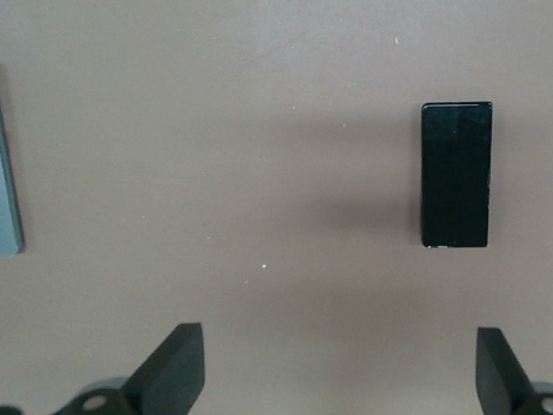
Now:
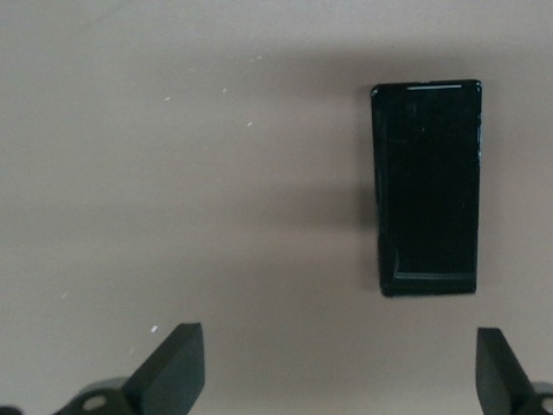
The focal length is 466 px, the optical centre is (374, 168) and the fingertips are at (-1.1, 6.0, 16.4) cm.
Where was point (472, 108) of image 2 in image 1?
[486, 119]
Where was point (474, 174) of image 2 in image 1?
[487, 163]
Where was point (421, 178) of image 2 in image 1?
[452, 164]
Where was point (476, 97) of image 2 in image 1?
[489, 112]
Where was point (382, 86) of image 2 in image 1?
[428, 104]
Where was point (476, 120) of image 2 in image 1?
[489, 127]
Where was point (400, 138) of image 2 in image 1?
[437, 138]
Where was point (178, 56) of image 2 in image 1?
[304, 82]
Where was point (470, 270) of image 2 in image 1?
[484, 230]
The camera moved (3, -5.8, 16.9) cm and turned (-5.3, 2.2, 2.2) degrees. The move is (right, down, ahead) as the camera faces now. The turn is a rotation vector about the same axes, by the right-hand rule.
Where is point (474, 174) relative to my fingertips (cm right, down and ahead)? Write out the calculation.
Match in image 1: (487, 163)
Lens distortion: small
Without the rotation = (487, 163) rotated by (5.3, -2.2, -2.2) degrees = (468, 116)
Disparity in y = 116 - 174 = -58 px
Pixels from centre = 116 - 168 = -52 px
Depth = (focal length × move down - pixels from centre × move ahead) / disparity = (466 × (-5.8) - (-52) × 16.9) / (-58) = (-2702.8 - (-878.8)) / (-58) = -1824 / (-58) = 31.4 cm
Right of the camera = (x - centre x) × depth / focal length = (474 - 374) × 31.4 / 466 = 6.7 cm
Down from the camera = (y - centre y) × depth / focal length = (174 - 168) × 31.4 / 466 = 0.4 cm
Offset = (right, down, depth) - fingertips = (6.7, 0.4, 31.4) - (-1.1, 6.0, 16.4) = (7.8, -5.6, 15.0) cm
Between the fingers? no
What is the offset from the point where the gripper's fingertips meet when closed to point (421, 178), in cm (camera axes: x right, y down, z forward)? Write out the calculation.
Match in image 1: (452, 164)
Lens distortion: small
Without the rotation = (452, 164) rotated by (5.3, -2.2, -2.2) degrees = (433, 118)
Disparity in y = 118 - 178 = -60 px
Pixels from centre = 118 - 168 = -50 px
Depth = (focal length × move down - pixels from centre × move ahead) / disparity = (466 × (-5.8) - (-50) × 16.9) / (-60) = (-2702.8 - (-845)) / (-60) = -1857.8 / (-60) = 31.0 cm
Right of the camera = (x - centre x) × depth / focal length = (421 - 374) × 31.0 / 466 = 3.1 cm
Down from the camera = (y - centre y) × depth / focal length = (178 - 168) × 31.0 / 466 = 0.7 cm
Offset = (right, down, depth) - fingertips = (3.1, 0.7, 31.0) - (-1.1, 6.0, 16.4) = (4.2, -5.3, 14.6) cm
Between the fingers? no
